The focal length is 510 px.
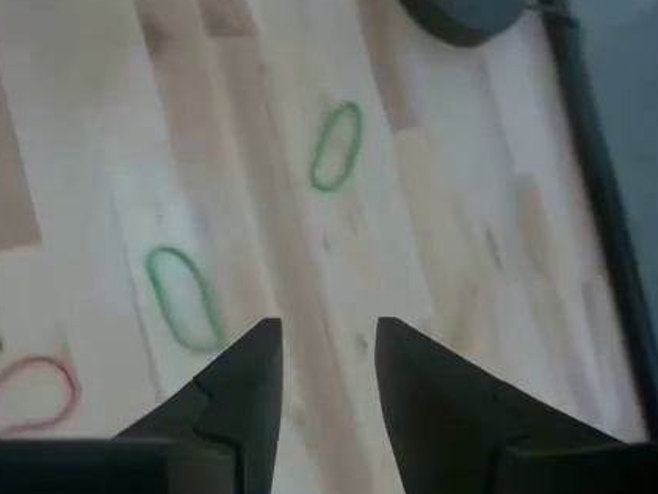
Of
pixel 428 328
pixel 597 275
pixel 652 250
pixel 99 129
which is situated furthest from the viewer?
pixel 652 250

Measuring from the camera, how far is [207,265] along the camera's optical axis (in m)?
0.32

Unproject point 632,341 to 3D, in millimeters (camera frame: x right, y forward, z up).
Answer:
(304, 537, -95)

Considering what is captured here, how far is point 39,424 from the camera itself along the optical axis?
0.867ft

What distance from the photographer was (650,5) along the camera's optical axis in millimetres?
2405

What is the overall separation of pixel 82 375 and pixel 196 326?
7.2 centimetres

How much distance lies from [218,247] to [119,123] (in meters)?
0.10

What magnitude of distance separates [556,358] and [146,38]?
434 mm

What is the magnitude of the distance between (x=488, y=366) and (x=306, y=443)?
178mm

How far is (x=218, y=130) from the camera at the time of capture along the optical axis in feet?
1.11

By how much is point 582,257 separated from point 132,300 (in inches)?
16.73

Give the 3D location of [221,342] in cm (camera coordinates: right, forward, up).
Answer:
(-7.0, 32.3, -6.2)

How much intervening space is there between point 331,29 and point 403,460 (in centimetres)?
37.0

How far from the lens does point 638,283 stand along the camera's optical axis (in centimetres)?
53.6

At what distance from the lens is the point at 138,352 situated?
11.64 inches

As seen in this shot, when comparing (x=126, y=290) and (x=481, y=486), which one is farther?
(x=126, y=290)

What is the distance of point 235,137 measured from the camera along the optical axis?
345 millimetres

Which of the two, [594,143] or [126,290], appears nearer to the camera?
[126,290]

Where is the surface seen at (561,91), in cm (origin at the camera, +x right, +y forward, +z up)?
(23.2, 53.2, 15.6)

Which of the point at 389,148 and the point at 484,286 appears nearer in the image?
the point at 389,148

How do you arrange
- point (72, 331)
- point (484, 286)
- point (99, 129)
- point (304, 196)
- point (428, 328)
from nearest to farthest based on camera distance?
point (72, 331), point (99, 129), point (304, 196), point (428, 328), point (484, 286)

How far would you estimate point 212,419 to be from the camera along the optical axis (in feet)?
0.20

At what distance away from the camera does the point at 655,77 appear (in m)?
2.34
